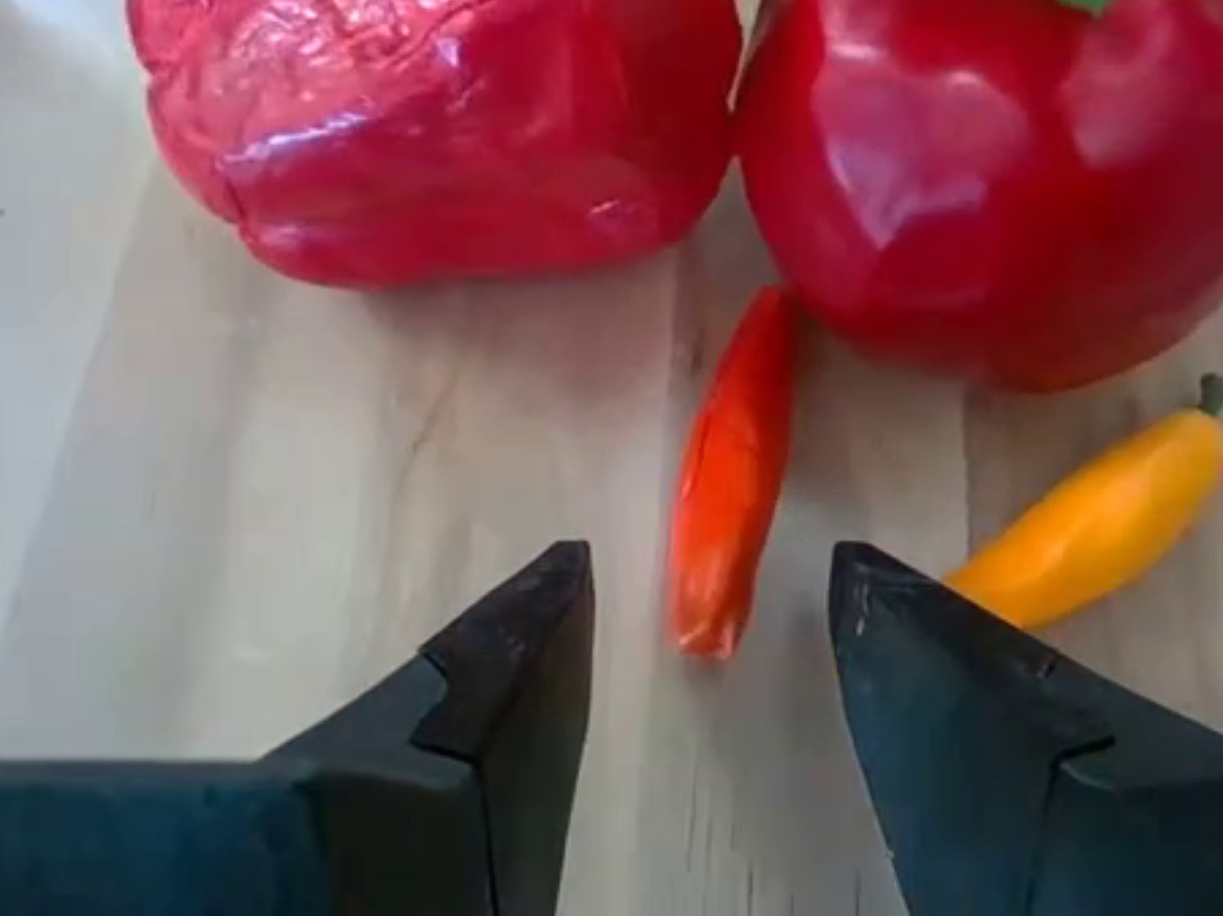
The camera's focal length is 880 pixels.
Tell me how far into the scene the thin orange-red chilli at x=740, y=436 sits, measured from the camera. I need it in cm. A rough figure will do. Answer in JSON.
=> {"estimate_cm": 12}
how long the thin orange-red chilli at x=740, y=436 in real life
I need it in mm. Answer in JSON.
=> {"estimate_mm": 54}
